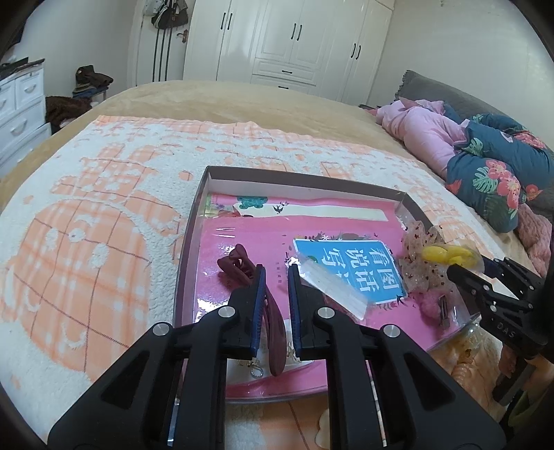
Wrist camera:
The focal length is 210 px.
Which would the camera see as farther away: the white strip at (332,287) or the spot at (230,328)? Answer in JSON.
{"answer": "white strip at (332,287)"}

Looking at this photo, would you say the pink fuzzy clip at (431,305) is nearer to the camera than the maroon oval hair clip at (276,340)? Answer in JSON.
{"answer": false}

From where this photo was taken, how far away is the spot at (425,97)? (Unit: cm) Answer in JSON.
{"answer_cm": 129}

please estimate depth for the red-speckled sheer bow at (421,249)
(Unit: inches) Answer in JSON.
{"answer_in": 8}

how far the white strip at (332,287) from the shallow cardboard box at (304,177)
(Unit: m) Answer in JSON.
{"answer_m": 0.15}

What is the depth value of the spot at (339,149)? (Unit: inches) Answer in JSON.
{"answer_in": 19}

